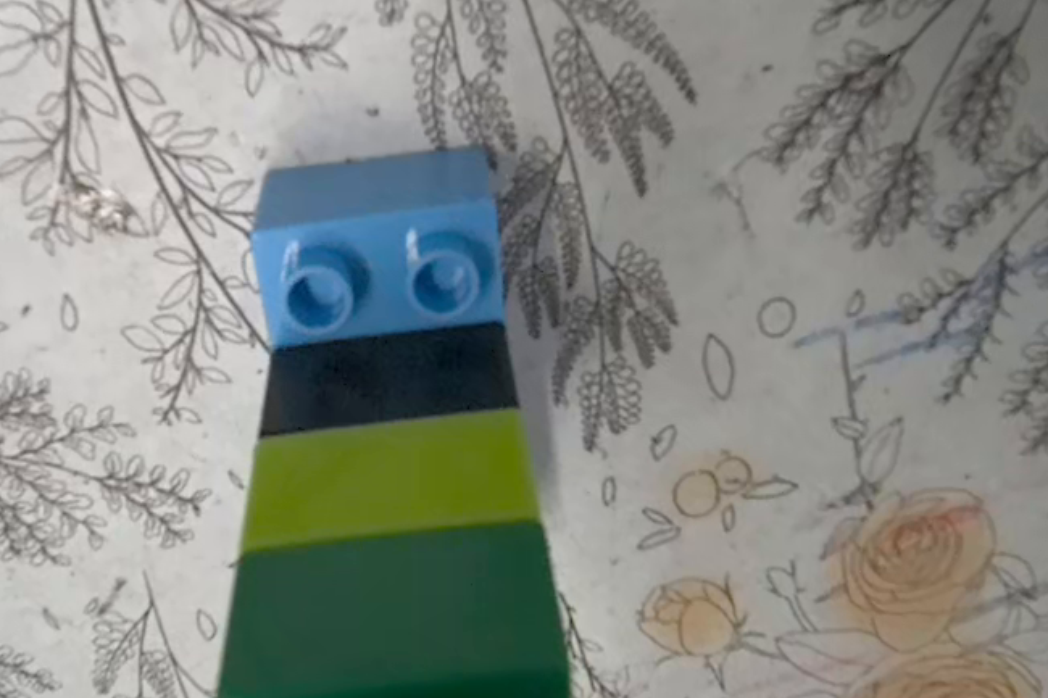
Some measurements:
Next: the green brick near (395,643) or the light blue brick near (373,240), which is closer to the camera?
green brick

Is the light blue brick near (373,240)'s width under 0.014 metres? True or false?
False

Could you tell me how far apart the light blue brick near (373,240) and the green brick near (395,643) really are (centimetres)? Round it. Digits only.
5

